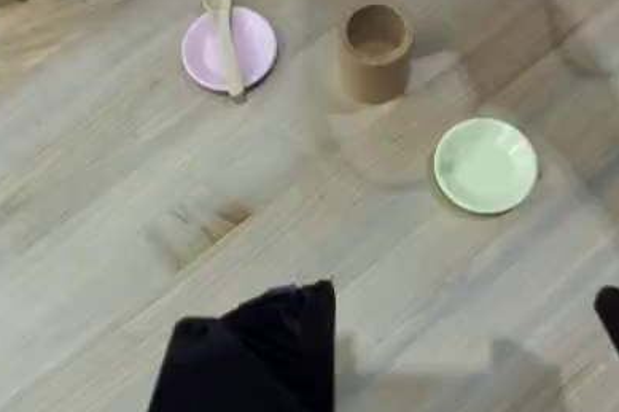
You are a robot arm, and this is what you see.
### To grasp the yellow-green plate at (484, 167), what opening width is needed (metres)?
0.082 m

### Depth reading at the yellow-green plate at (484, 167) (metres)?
0.457 m

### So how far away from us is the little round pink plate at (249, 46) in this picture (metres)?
0.488 m

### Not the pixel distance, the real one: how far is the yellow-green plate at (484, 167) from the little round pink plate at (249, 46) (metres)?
0.221 m

